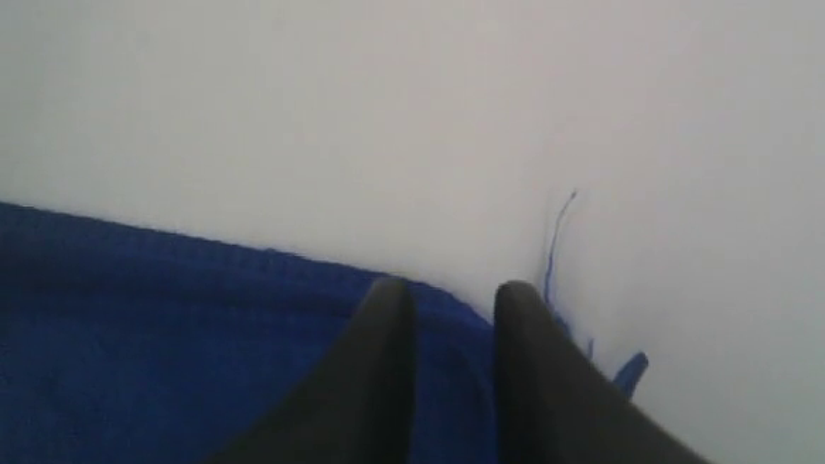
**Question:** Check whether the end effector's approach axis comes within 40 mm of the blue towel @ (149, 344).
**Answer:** No

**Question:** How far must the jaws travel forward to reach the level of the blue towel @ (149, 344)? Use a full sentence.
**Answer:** The approach-axis offset between the TCP and the blue towel @ (149, 344) is 3 cm.

